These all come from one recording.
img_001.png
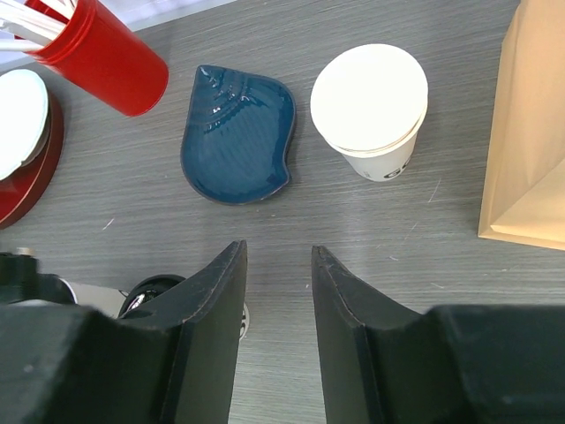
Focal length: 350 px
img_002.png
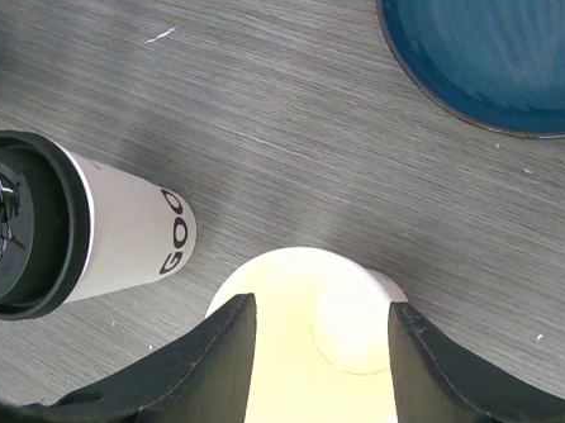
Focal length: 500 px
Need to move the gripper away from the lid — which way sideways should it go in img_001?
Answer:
left
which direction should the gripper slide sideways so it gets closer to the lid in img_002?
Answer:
left
